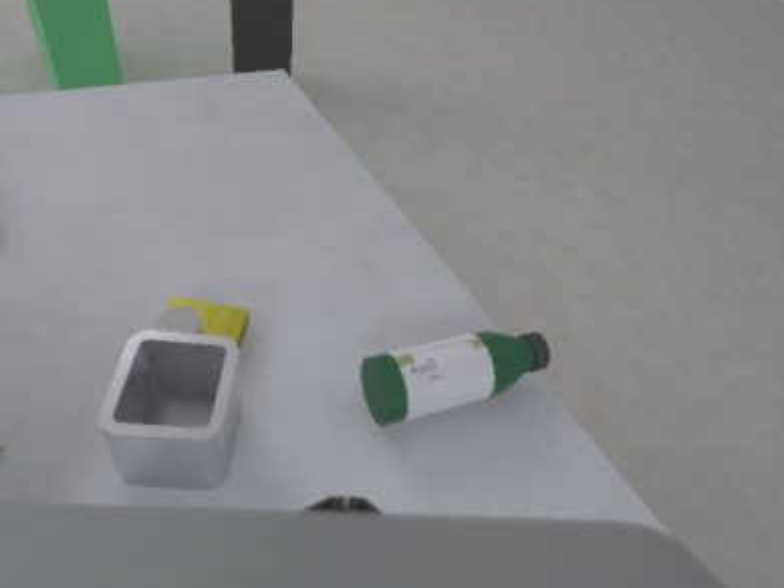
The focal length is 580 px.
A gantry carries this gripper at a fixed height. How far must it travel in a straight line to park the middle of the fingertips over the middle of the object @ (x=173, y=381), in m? 0.173 meters.
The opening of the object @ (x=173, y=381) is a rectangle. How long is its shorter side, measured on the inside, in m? 0.053 meters.
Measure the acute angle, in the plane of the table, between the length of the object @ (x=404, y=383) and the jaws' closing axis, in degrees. 24 deg.
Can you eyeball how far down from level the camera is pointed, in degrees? 44 deg.
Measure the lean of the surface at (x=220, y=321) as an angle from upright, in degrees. 90 deg.
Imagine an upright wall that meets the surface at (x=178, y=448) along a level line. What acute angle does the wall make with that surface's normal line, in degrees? 88 deg.
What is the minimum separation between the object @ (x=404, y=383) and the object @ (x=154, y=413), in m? 0.085 meters.
